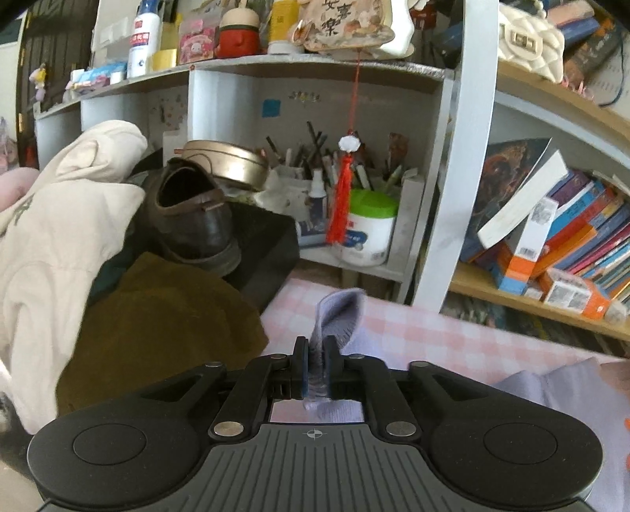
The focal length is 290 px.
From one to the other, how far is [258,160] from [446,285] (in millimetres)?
313

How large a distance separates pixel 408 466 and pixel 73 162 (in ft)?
1.456

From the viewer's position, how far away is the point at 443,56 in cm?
26.5

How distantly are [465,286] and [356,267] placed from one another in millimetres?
163

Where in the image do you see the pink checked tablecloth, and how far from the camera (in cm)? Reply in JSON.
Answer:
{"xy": [414, 327], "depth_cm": 33.7}

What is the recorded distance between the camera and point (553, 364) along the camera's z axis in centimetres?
28.3

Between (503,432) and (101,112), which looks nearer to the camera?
(503,432)

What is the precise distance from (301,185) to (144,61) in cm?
41.3

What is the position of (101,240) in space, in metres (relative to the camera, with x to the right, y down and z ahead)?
(-0.216, -0.032, 0.238)

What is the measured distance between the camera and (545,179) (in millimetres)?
254

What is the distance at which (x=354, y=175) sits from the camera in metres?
0.464

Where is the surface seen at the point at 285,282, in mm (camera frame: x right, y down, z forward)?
(-42, 14, 394)

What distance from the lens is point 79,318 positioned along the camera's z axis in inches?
7.66

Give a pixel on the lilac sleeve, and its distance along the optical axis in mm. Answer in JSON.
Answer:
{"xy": [339, 315], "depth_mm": 173}

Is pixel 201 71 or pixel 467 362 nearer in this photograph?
pixel 467 362

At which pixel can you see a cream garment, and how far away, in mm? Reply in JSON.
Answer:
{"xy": [63, 236], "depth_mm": 210}

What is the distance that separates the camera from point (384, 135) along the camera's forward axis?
52.9cm

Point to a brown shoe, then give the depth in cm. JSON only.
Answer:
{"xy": [193, 221], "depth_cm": 26.1}

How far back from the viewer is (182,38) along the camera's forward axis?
1.172 ft

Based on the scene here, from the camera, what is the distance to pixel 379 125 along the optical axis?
0.528 metres

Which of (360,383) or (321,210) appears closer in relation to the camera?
(360,383)
